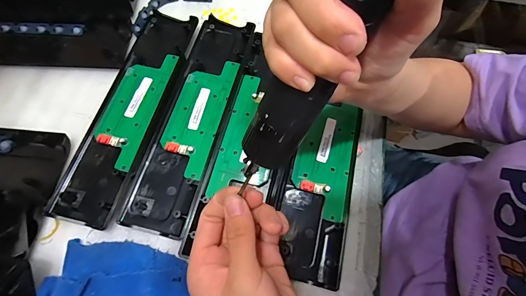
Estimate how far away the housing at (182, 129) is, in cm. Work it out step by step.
Edge pixels: (228, 24), (149, 230)
Actual size ≈ 23.3 cm
Apparent size = √((228 − 149)² + (230 − 24)²) = 221 px
Focal length ≈ 320 px
Depth = focal length × actual size / apparent size = 320 × 23.3 / 221 = 33.7 cm
